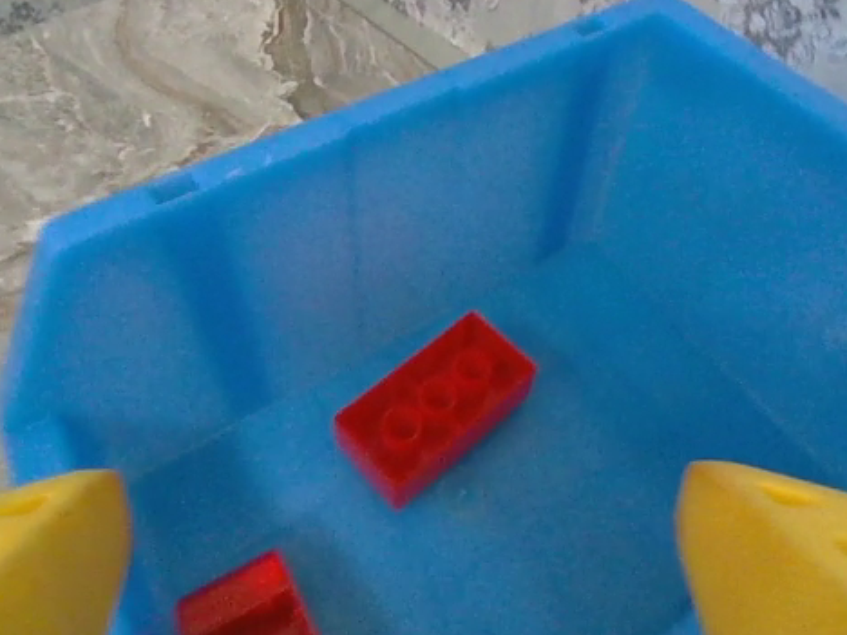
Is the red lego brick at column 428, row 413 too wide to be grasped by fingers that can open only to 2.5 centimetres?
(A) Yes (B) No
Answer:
A
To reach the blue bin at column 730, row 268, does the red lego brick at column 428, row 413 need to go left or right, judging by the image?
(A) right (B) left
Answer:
A
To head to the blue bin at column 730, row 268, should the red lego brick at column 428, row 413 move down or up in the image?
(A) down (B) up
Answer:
B
